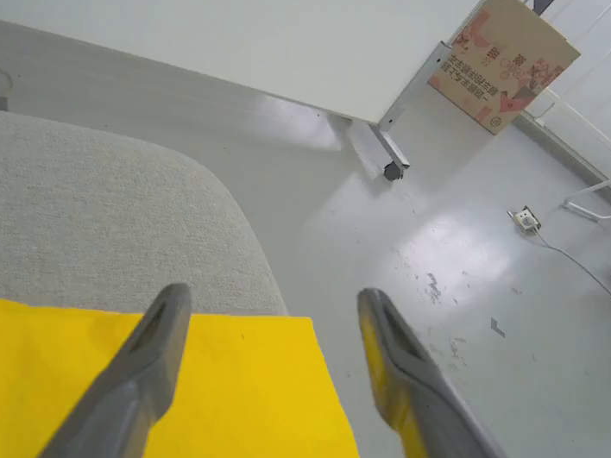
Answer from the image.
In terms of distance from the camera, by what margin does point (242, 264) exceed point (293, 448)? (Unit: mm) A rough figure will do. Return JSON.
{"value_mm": 108}
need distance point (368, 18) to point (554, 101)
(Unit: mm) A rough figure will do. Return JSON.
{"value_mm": 2099}
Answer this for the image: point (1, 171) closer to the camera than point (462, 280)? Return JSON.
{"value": true}
